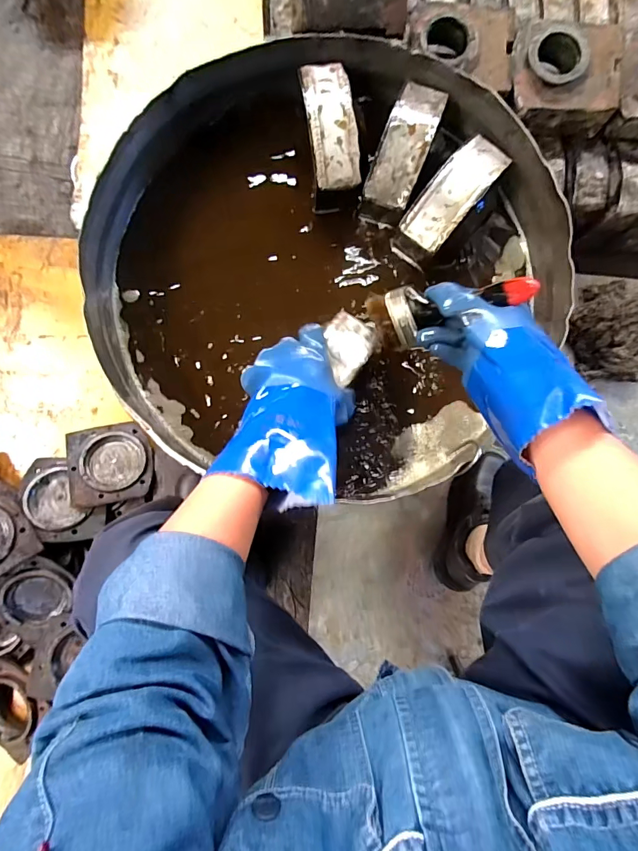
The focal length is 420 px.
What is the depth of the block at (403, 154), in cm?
52.3
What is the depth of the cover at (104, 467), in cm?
76.8
